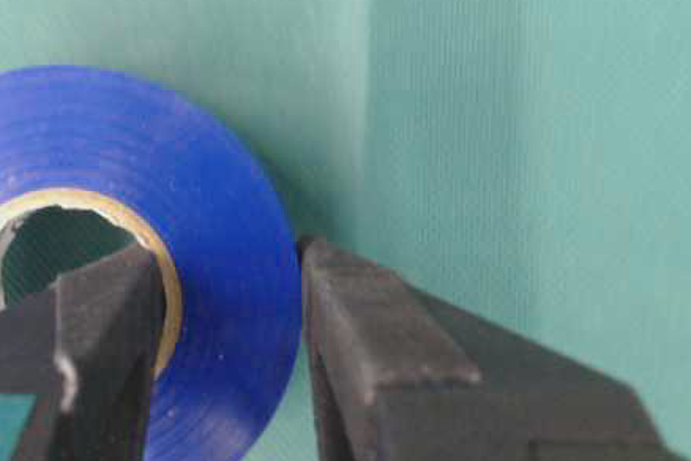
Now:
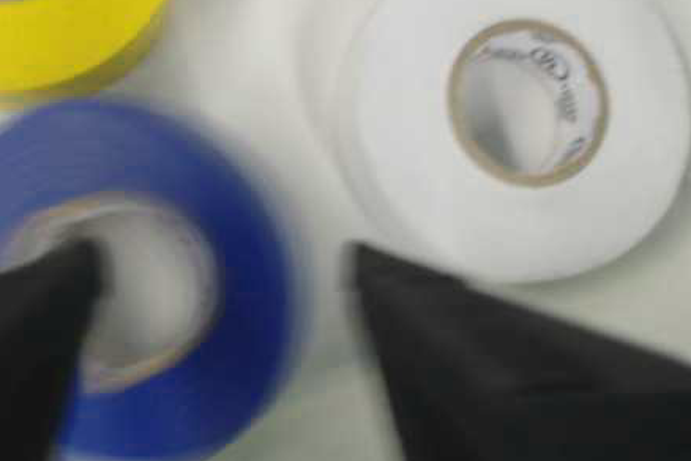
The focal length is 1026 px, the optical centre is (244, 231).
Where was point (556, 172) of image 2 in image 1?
out of view
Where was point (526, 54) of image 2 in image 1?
out of view
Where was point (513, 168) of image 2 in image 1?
out of view
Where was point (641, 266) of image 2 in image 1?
out of view
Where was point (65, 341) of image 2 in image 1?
on the gripper
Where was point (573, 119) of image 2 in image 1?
out of view
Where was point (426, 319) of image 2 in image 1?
on the gripper
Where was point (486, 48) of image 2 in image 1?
out of view
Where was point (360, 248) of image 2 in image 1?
on the gripper
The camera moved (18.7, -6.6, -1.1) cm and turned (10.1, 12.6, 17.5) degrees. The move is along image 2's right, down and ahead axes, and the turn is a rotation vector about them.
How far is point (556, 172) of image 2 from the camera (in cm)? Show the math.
In image 1: out of view, so can't triangulate
Depth ≈ 22.1 cm
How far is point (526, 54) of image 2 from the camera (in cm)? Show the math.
In image 1: out of view, so can't triangulate
Depth ≈ 23.5 cm
